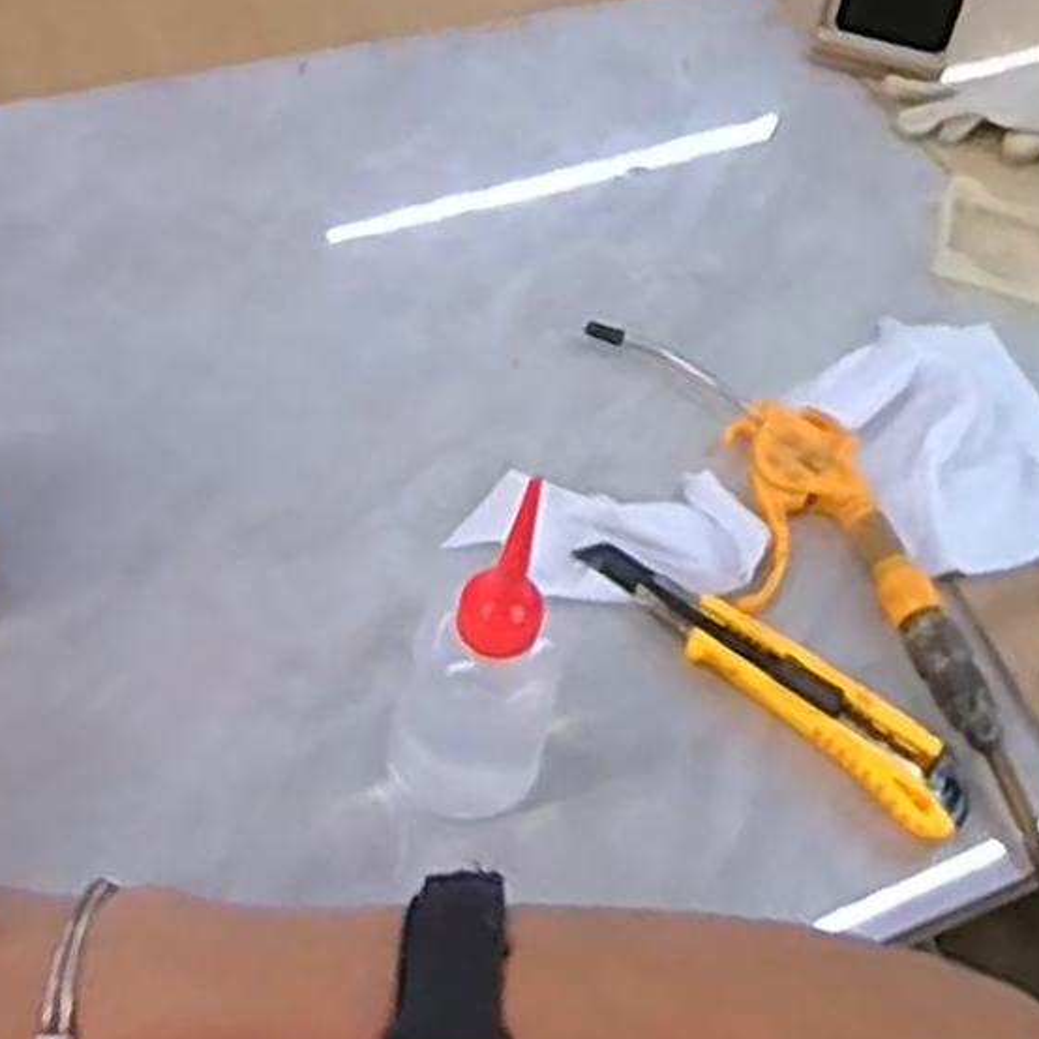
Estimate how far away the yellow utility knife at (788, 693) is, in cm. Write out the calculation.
Opposite edges: (589, 545), (956, 833)
Real size across the line of sight ≈ 20.1 cm
Size in pixels = √((956 − 589)² + (833 − 545)²) = 467 px
Focal length ≈ 1360 px
Distance = focal length × real size / size in pixels = 1360 × 20.1 / 467 = 58.5 cm
